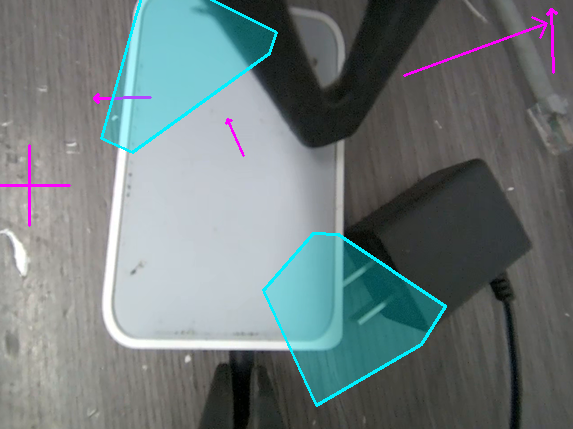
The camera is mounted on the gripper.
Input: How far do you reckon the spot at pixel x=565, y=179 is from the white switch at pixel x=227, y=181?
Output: Estimated: 6.3 inches.
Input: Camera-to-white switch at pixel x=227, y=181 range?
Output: Estimated at 3.6 inches.
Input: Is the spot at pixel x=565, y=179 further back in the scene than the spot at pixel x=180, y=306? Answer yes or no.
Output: yes
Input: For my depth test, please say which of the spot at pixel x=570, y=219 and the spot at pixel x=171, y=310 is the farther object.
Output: Probably the spot at pixel x=570, y=219.
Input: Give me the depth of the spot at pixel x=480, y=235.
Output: Somewhere near 4.3 inches.
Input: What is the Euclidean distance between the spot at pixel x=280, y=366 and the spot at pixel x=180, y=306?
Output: Estimated: 1.8 inches.
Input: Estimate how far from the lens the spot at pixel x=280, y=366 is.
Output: I'd estimate 4.3 inches.
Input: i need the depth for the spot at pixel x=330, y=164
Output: It's roughly 4.0 inches from the lens.
